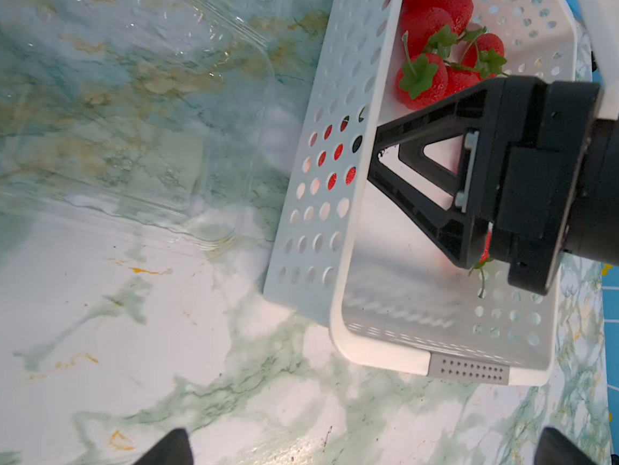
| point x=247, y=313 or point x=435, y=0 nearer camera | point x=247, y=313 |
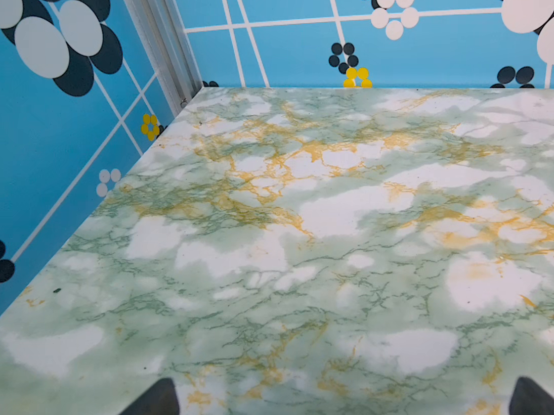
| point x=293, y=316 or point x=509, y=41 nearer camera | point x=293, y=316 |
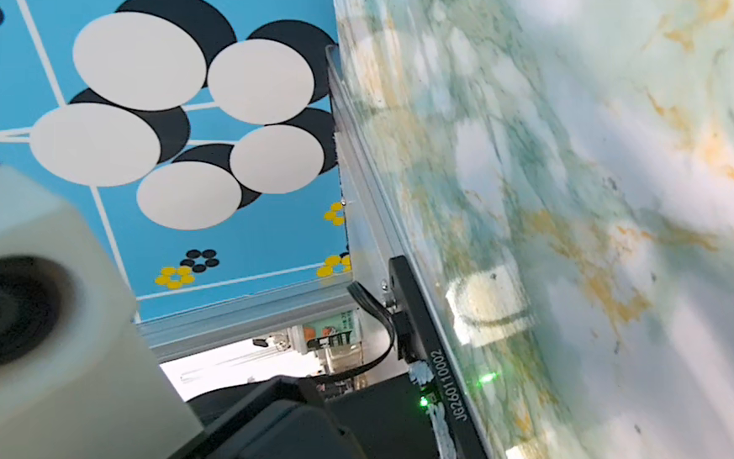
| point x=359, y=13 or point x=120, y=306 nearer camera | point x=120, y=306 |
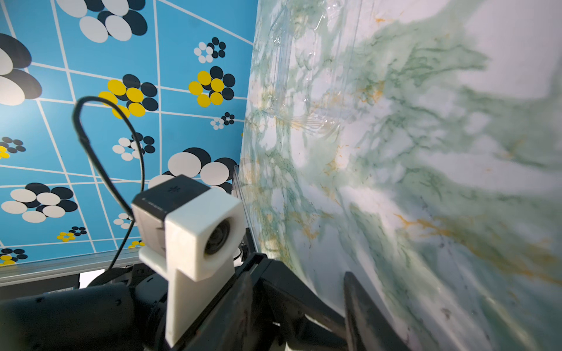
| point x=477, y=118 or point x=184, y=101 nearer camera | point x=477, y=118 |
